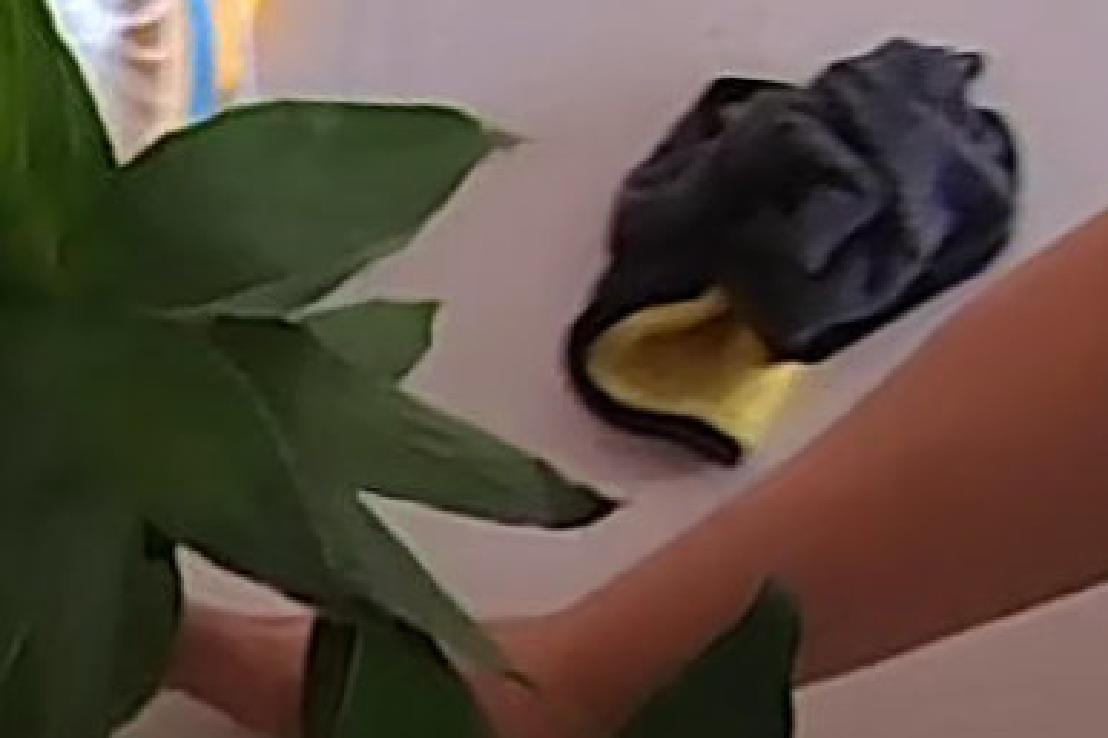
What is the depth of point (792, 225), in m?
0.666
